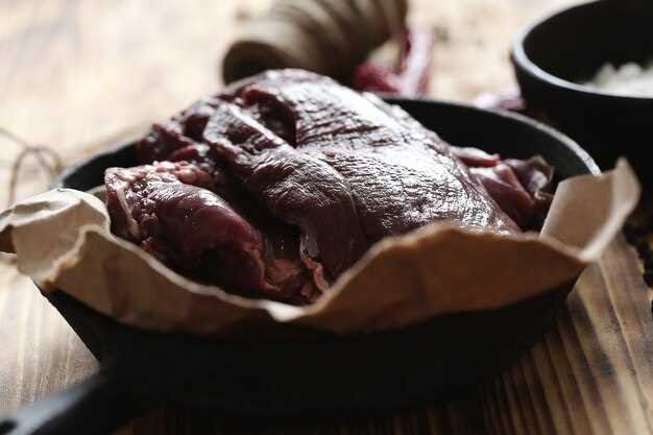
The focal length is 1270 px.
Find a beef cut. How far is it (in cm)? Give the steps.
Location: (306, 186)
Opposite edges: (109, 192), (550, 176)
Span in the image = √((550 - 109)² + (192 - 176)²) = 441 px
Physical span ≈ 17.0 cm
Depth = focal length · physical span / span in the image = 1270 · 17.0 / 441 = 49.0 cm
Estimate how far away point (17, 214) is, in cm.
47.0
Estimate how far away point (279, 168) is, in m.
0.48
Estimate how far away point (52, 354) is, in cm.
54.1
